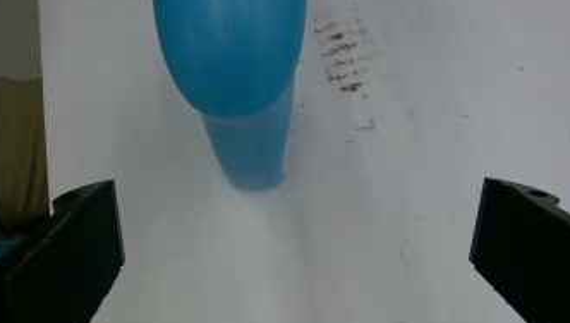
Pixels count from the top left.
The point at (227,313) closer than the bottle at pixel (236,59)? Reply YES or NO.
NO
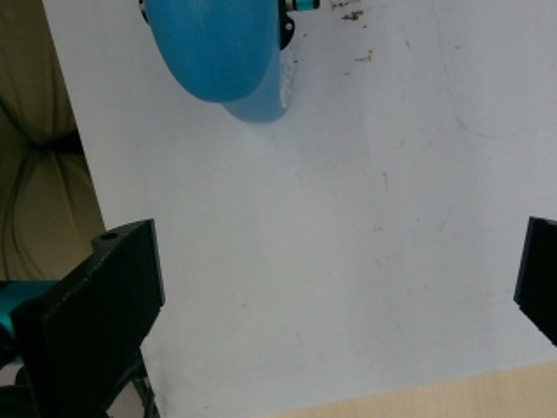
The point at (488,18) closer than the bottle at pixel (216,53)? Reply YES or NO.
NO
